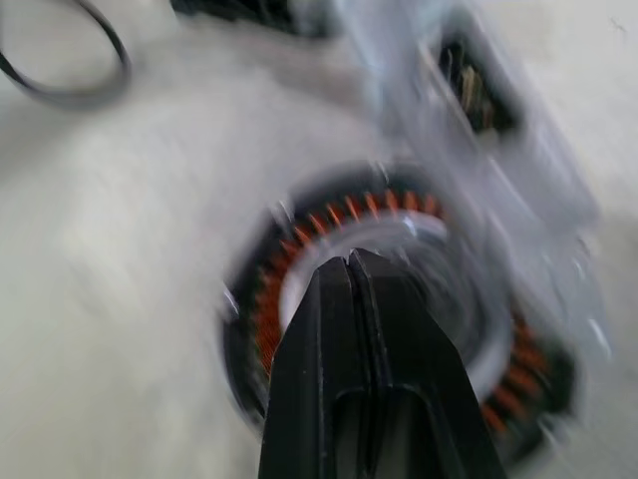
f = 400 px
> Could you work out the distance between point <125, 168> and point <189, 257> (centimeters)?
6.6
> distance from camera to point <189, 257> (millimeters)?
143
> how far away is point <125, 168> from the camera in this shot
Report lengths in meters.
0.178
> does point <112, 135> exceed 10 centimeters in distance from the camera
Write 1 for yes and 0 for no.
1
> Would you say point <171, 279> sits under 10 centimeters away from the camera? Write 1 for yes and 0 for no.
0
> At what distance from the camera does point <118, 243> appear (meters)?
0.153
